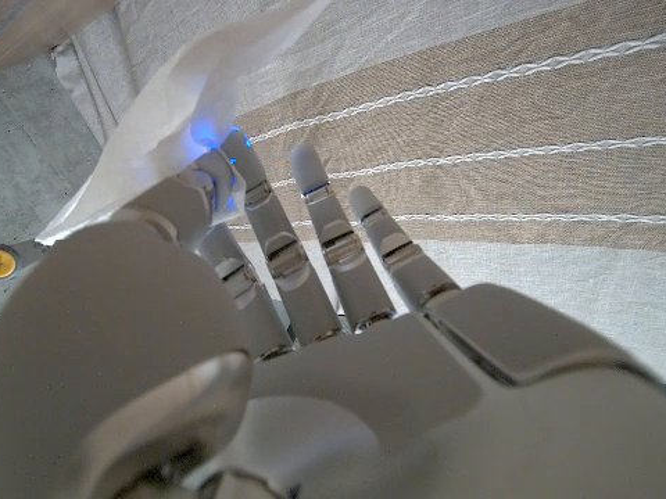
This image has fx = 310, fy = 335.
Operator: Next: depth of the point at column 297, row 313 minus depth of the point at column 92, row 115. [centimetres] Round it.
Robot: -68 cm
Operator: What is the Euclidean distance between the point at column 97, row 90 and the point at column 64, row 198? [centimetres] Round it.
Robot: 29 cm
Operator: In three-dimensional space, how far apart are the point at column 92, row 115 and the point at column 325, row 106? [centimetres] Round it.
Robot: 72 cm
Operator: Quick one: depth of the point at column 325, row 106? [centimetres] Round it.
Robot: 57 cm
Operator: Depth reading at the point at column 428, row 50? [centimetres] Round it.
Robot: 47 cm
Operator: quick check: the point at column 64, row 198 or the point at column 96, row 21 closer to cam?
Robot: The point at column 96, row 21
